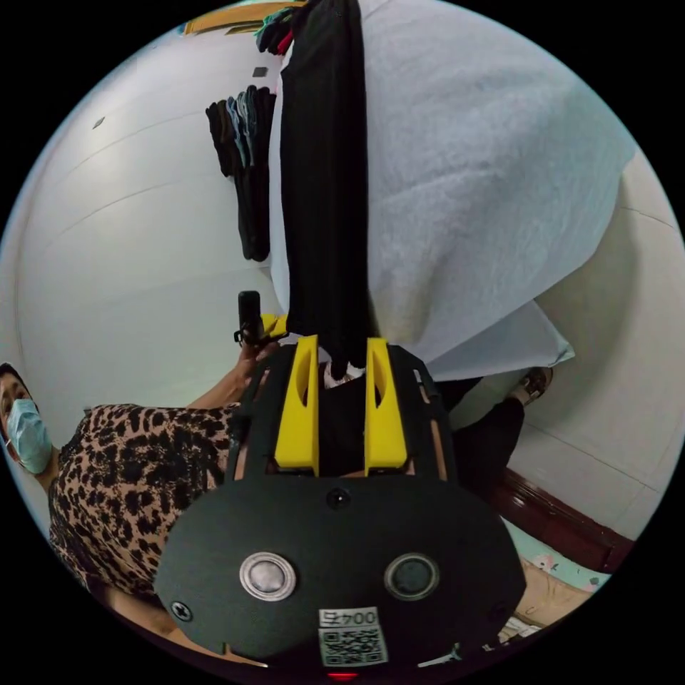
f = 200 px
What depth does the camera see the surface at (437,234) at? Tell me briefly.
Approximately 10.1 centimeters.
